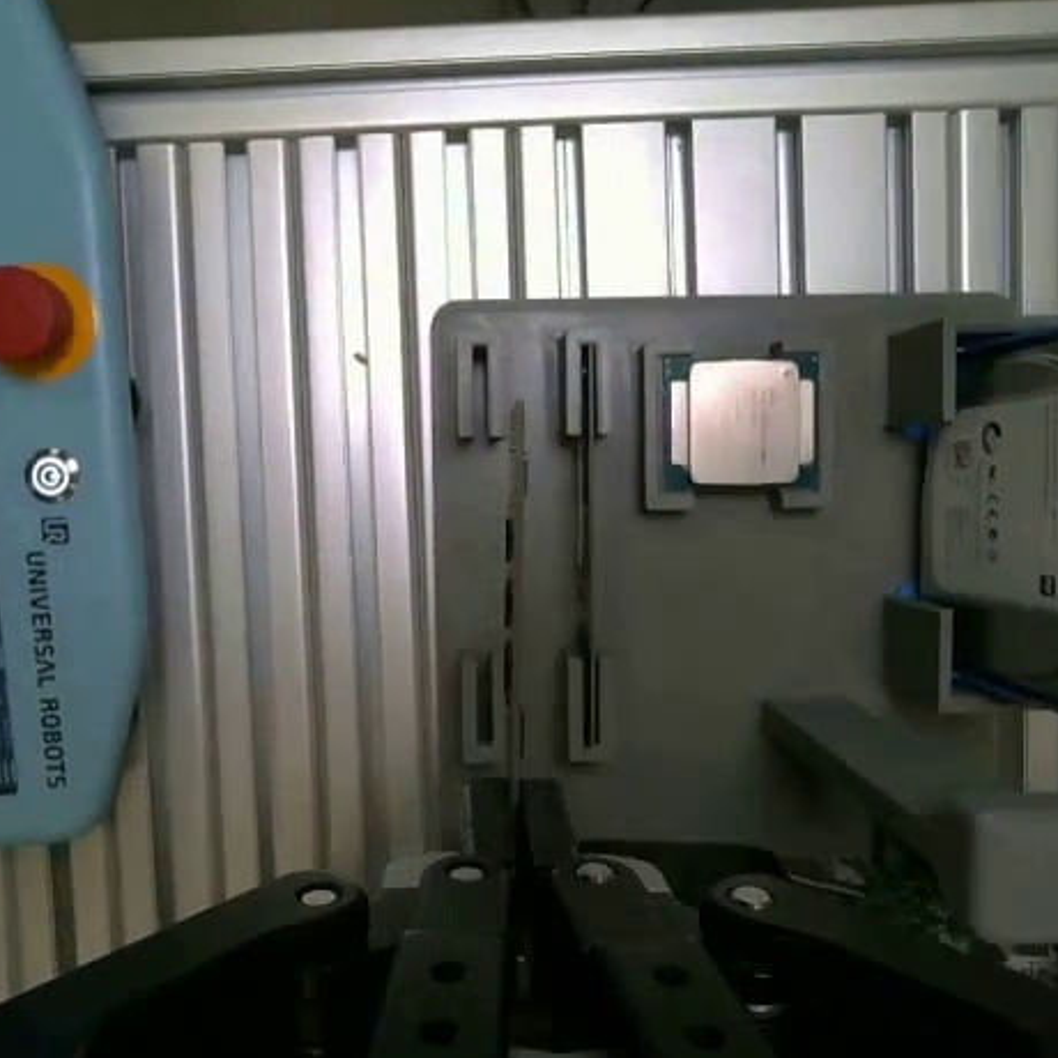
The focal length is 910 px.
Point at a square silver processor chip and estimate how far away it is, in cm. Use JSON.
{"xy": [746, 426], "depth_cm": 30.9}
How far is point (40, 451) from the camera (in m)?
0.291
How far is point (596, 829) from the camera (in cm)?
32.8
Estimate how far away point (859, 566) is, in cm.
32.4
